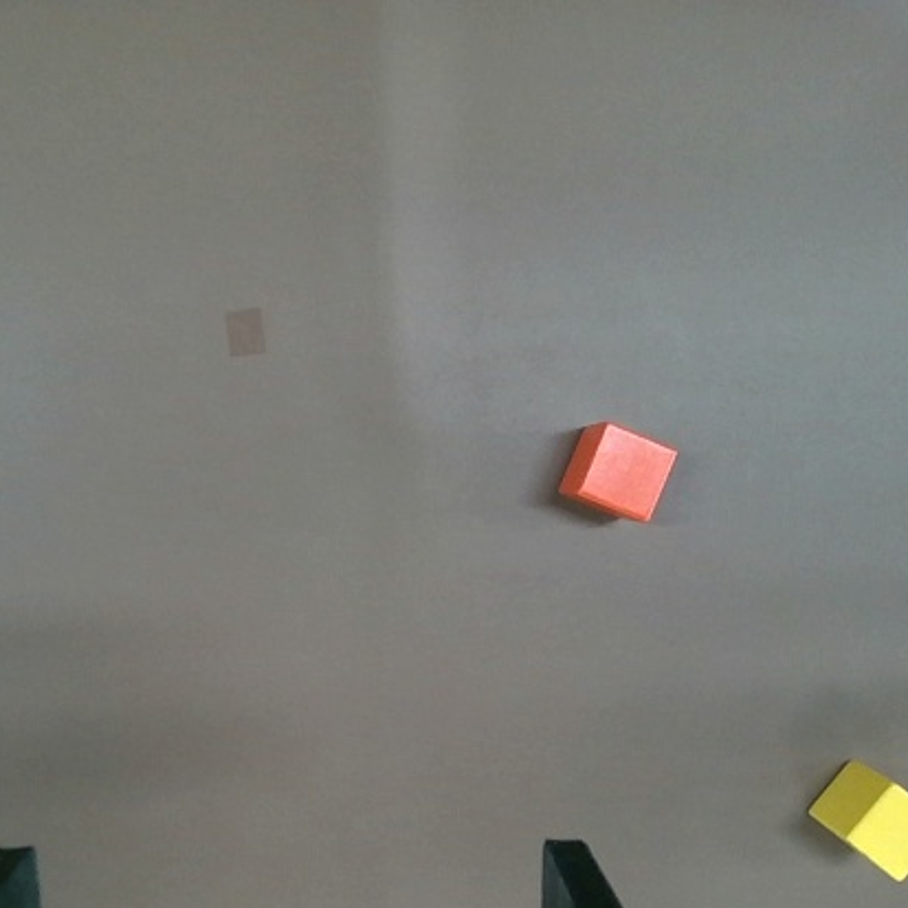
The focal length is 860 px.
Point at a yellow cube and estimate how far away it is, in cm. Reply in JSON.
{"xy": [873, 814], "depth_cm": 55.8}
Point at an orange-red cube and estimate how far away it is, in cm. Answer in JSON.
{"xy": [618, 467], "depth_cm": 52.9}
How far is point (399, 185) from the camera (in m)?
0.555
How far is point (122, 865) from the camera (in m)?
0.587
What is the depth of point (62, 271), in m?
0.553
